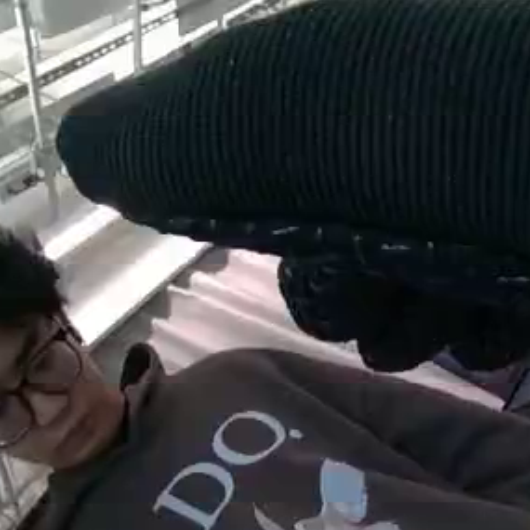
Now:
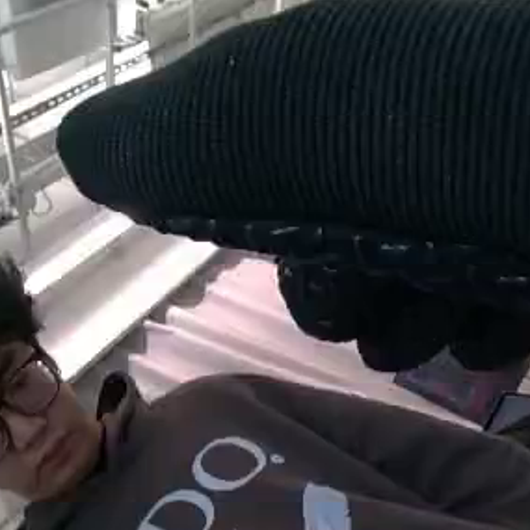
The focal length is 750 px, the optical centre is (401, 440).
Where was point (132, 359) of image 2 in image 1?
[156, 323]
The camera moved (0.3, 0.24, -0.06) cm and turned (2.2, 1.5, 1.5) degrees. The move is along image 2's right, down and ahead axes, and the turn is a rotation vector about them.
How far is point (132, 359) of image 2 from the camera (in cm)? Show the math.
Same point in image 1: (156, 323)
Lens distortion: small
With the camera's turn undone = (156, 323) rotated by (-2.2, -1.5, -1.5) degrees = (133, 358)
Disparity in x = 133 - 132 = 1 px, too small to triangulate
Depth ≈ 399.9 cm
